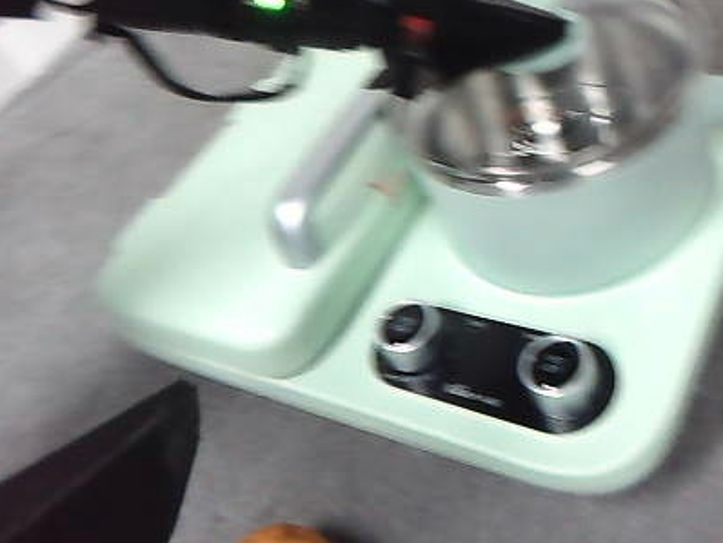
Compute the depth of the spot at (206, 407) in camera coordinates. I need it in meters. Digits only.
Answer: 0.545
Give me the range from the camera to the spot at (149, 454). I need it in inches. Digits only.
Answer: 4.4
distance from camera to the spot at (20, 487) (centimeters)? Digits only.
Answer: 9.6
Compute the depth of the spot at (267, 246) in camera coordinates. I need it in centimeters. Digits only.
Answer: 48.5
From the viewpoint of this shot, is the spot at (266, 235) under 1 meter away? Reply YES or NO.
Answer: YES
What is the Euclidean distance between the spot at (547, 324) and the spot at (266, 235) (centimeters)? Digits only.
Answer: 17.8
